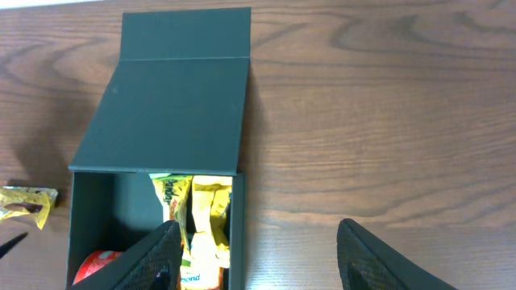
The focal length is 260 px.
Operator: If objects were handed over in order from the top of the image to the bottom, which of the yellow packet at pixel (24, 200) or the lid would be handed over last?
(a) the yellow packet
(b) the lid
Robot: (a) the yellow packet
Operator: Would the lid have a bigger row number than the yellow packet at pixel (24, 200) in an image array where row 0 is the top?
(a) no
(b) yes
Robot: (a) no
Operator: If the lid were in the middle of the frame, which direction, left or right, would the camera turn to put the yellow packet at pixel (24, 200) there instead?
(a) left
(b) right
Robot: (a) left
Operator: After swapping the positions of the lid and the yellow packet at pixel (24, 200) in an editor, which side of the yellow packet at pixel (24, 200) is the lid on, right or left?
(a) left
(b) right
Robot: (a) left
